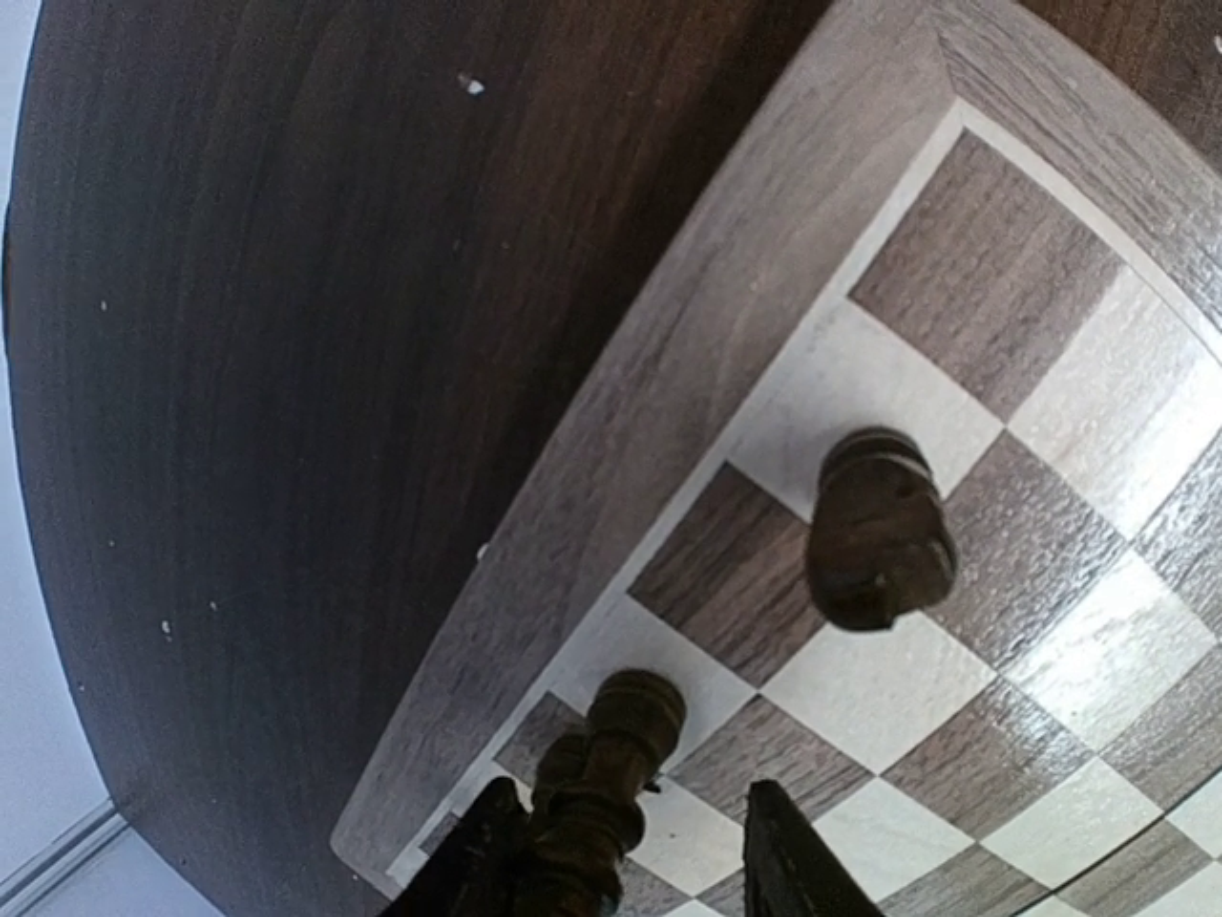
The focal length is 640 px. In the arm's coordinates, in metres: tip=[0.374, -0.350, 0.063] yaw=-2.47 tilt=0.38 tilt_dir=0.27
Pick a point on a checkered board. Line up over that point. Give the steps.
Checkered board: at (1003, 755)
Where the gripper would land: (636, 811)
Offset right in the image ≈ 0.061 m
Offset up in the image ≈ 0.001 m
Image right, in the arm's axes = (cos(yaw), sin(yaw)) = (cos(-2.47), sin(-2.47)) = (-0.783, -0.622)
Image up, in the arm's axes = (-sin(yaw), cos(yaw)) = (0.622, -0.783)
Move = offset right × image right + offset up × image up = 0.061 × (-0.783, -0.622) + 0.001 × (0.622, -0.783) = (-0.047, -0.039) m
New position = tip + move = (0.374, -0.350) + (-0.047, -0.039) = (0.327, -0.389) m
Distance to move = √((-0.047)² + (-0.039)²) = 0.061 m
Lined up already (within 0.02 m)? 0.061 ≥ 0.02, so no
